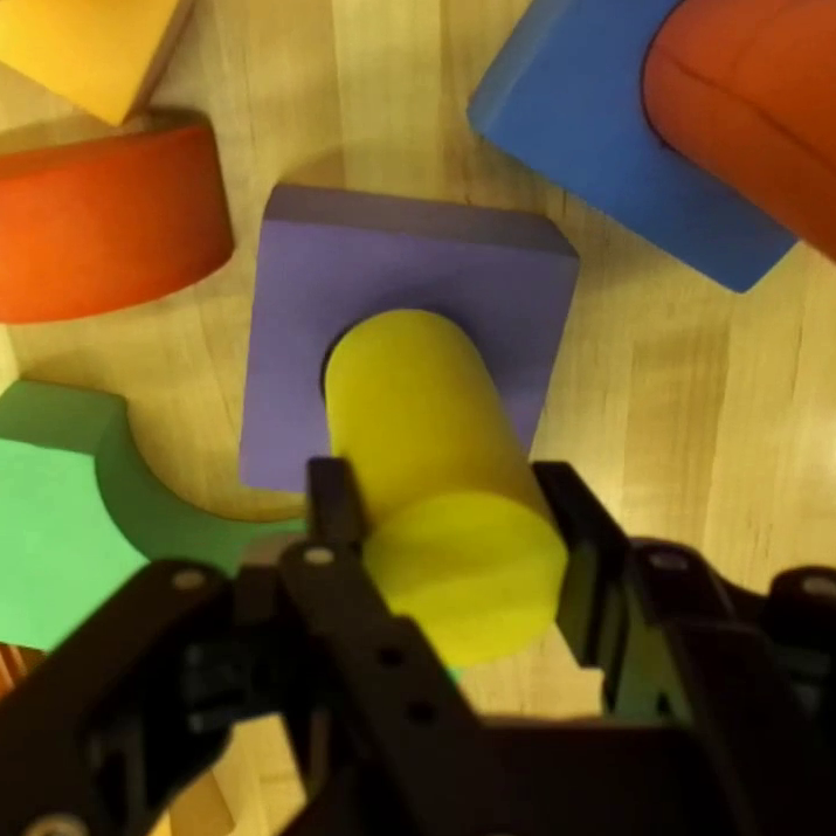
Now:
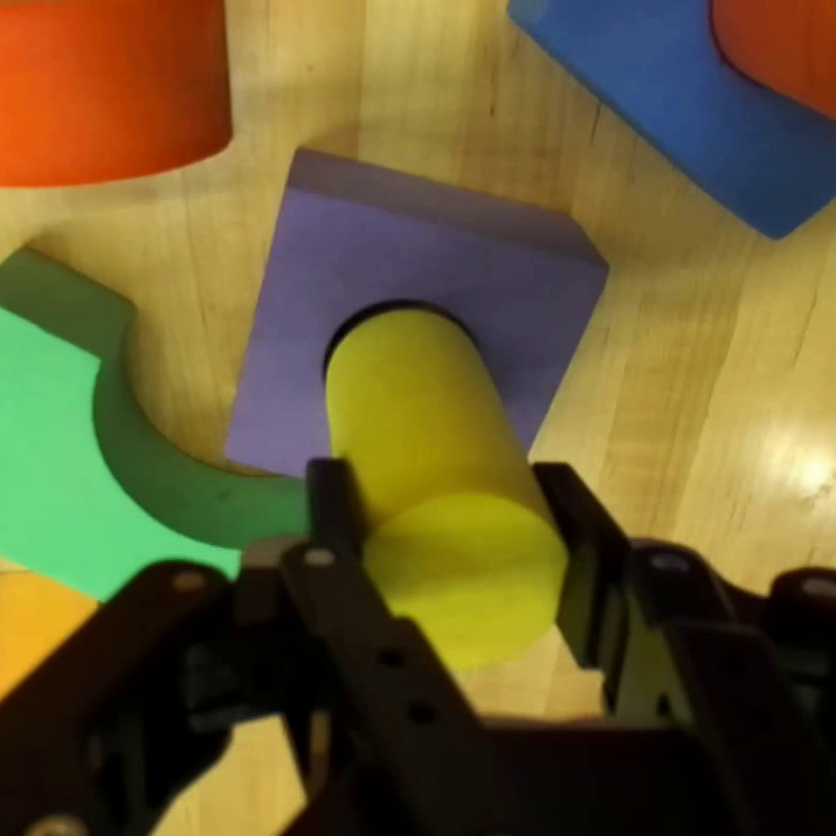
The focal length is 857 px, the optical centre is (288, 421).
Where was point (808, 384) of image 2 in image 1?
[809, 412]
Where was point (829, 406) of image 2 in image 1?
[833, 431]
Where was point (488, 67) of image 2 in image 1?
[458, 162]
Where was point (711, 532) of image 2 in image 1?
[738, 562]
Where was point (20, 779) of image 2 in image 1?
on the gripper
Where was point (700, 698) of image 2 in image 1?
on the gripper
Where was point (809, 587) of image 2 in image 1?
on the gripper
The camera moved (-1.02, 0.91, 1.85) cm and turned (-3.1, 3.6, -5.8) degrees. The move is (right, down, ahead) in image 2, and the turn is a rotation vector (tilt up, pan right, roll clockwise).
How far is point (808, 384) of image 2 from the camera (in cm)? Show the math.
Same point in image 1: (809, 412)
Lens distortion: small
Corrected for the turn = (809, 412) rotated by (3.1, -3.6, 5.8) degrees = (739, 415)
Disparity in x = 739 − 808 = -69 px
Pixels from centre = 739 − 288 = 451 px
Depth = (focal length × move right − pixels from centre × move ahead) / disparity = (857 × (-1.02) − 451 × 1.85) / (-69) = (-874.14 − 834.35) / (-69) = -1708.49 / (-69) = 24.8 cm
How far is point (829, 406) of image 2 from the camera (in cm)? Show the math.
Same point in image 1: (833, 431)
Lens distortion: small
Corrected for the turn = (833, 431) rotated by (3.1, -3.6, 5.8) degrees = (759, 436)
Disparity in x = 759 − 829 = -70 px
Pixels from centre = 759 − 288 = 471 px
Depth = (focal length × move right − pixels from centre × move ahead) / disparity = (857 × (-1.02) − 471 × 1.85) / (-70) = (-874.14 − 871.35) / (-70) = -1745.49 / (-70) = 24.9 cm
